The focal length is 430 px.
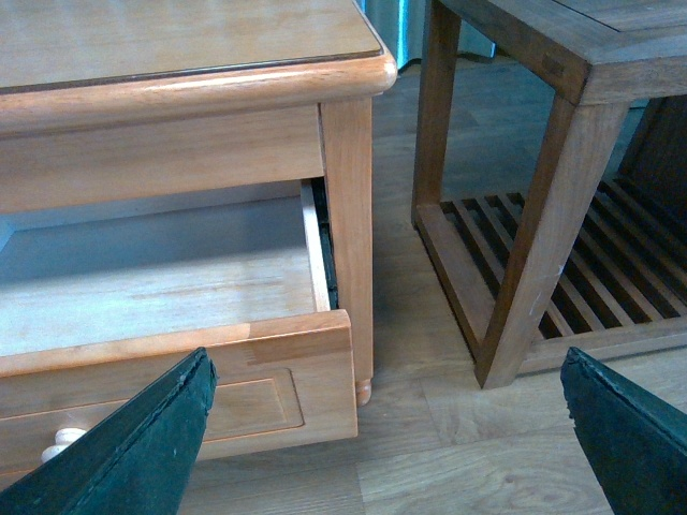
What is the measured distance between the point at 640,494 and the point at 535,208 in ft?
1.24

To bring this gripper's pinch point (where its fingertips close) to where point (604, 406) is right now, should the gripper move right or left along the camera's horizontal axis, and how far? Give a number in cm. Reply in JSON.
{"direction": "right", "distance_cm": 4.4}

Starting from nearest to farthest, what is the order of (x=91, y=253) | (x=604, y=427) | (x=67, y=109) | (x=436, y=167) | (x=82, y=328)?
1. (x=604, y=427)
2. (x=67, y=109)
3. (x=82, y=328)
4. (x=91, y=253)
5. (x=436, y=167)

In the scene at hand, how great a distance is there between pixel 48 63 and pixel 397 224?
717 mm

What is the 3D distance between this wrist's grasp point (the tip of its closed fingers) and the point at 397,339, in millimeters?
627

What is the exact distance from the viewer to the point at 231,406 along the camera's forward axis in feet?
0.89

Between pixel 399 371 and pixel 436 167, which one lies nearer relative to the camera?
pixel 399 371

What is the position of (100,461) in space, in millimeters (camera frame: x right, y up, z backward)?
(-37, -30, -64)

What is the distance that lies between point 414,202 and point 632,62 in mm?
569

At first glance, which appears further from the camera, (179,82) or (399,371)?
(399,371)

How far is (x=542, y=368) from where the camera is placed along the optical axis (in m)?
0.63

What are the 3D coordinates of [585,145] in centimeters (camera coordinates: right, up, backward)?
(20.4, 9.9, -35.8)

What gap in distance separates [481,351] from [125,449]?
0.61 metres

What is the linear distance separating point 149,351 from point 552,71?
374 millimetres

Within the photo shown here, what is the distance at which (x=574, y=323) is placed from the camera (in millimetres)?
667

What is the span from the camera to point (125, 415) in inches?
2.93

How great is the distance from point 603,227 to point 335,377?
0.74 metres

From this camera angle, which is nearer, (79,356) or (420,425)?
(79,356)

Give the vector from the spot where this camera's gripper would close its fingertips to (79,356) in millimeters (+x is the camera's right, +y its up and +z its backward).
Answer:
(-152, -29, -130)

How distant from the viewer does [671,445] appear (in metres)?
0.07

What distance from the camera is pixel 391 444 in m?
0.59

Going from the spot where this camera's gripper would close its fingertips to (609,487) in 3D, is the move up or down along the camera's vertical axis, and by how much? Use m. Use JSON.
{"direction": "down", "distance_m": 0.023}

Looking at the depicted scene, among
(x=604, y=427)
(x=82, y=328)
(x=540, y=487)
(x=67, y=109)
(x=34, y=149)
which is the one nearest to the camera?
(x=604, y=427)

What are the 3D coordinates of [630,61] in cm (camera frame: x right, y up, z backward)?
(21.2, 14.9, -31.4)

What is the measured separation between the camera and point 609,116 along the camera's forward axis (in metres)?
0.34

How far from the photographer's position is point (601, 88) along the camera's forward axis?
32.3 centimetres

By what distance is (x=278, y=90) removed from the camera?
0.898 ft
